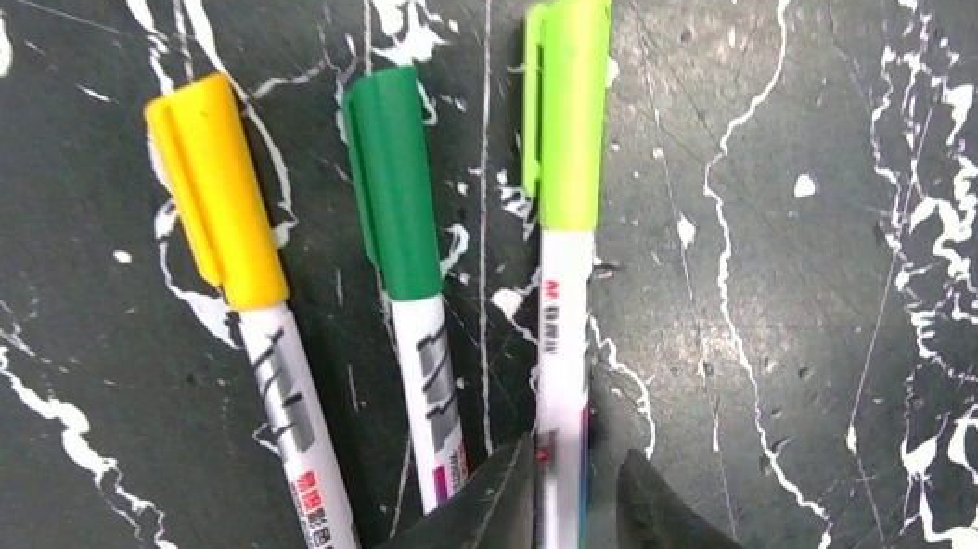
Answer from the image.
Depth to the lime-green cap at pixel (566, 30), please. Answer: The lime-green cap at pixel (566, 30) sits about 12.5 cm away.
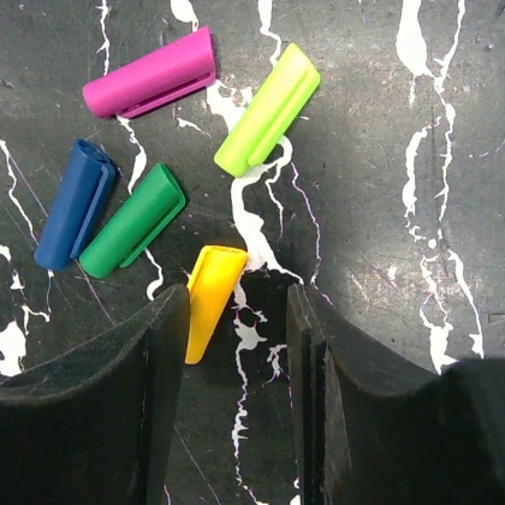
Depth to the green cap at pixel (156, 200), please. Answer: The green cap at pixel (156, 200) sits about 14.4 cm away.
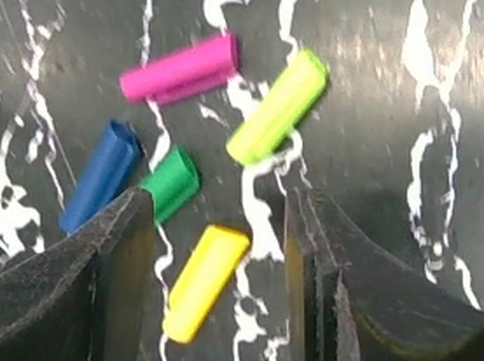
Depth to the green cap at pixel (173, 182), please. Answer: The green cap at pixel (173, 182) sits about 22.8 cm away.
